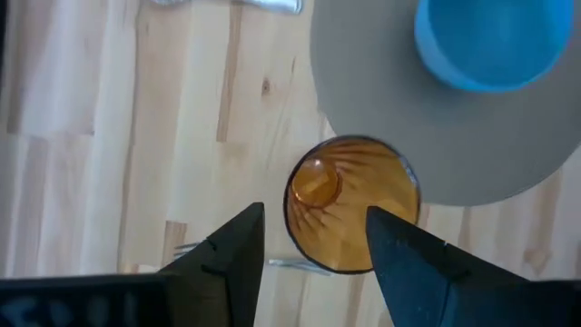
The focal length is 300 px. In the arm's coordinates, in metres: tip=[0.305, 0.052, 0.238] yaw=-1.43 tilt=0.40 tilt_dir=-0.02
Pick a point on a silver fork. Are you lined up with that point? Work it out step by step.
Silver fork: pixel (297, 263)
Spot straight below the gripper: (301, 202)
Offset right in the picture ≈ 0.008 m
Offset up in the picture ≈ -0.084 m
Picture right, in the arm's axes = (cos(yaw), sin(yaw)) = (cos(-1.43), sin(-1.43)) = (0.140, -0.990)
Picture up, in the arm's axes = (-sin(yaw), cos(yaw)) = (0.990, 0.140)
Move = offset right × picture right + offset up × picture up = 0.008 × (0.140, -0.990) + (-0.084) × (0.990, 0.140) = (-0.082, -0.020) m
New position = tip + move = (0.305, 0.052) + (-0.082, -0.020) = (0.223, 0.032) m
Length of the move = √((-0.082)² + (-0.020)²) = 0.084 m
Lined up (within 0.02 m)? 0.084 ≥ 0.02, so no
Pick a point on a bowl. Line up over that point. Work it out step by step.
Bowl: pixel (491, 42)
Spot straight below the gripper: (301, 202)
Offset right in the picture ≈ 0.234 m
Offset up in the picture ≈ 0.172 m
Picture right, in the arm's axes = (cos(yaw), sin(yaw)) = (cos(-1.43), sin(-1.43)) = (0.140, -0.990)
Picture up, in the arm's axes = (-sin(yaw), cos(yaw)) = (0.990, 0.140)
Move = offset right × picture right + offset up × picture up = 0.234 × (0.140, -0.990) + 0.172 × (0.990, 0.140) = (0.203, -0.208) m
New position = tip + move = (0.305, 0.052) + (0.203, -0.208) = (0.508, -0.156) m
Length of the move = √(0.203² + (-0.208)²) = 0.291 m
Lined up to begin with (within 0.02 m)? 0.291 ≥ 0.02, so no
